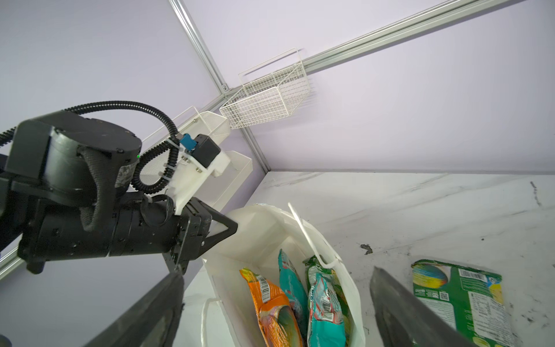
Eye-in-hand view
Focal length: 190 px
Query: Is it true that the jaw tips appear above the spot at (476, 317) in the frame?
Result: yes
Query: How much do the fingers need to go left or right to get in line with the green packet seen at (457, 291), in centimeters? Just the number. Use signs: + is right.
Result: 32.8
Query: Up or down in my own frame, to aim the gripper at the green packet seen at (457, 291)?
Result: down
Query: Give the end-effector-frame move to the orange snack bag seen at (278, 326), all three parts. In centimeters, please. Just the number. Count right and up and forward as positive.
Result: (0.7, -19.5, 7.6)
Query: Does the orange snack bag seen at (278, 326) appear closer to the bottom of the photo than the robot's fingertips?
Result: yes
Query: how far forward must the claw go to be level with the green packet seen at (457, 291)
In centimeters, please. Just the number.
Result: 15.0
